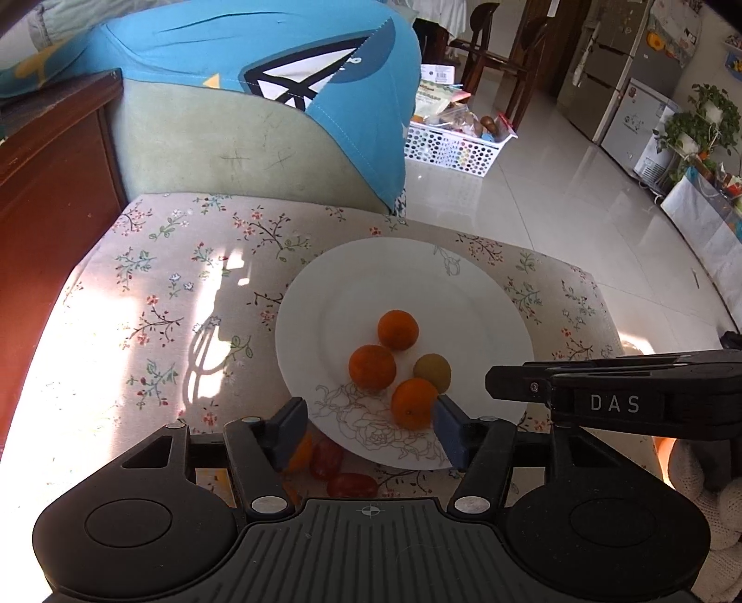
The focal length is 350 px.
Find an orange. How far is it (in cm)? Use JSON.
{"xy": [372, 367], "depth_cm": 22.3}
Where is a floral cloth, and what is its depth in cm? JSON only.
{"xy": [161, 327], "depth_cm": 23.9}
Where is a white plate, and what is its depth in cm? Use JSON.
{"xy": [333, 306], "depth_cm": 27.1}
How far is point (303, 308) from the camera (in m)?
0.259
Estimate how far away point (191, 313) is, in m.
0.251
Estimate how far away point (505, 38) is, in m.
2.711
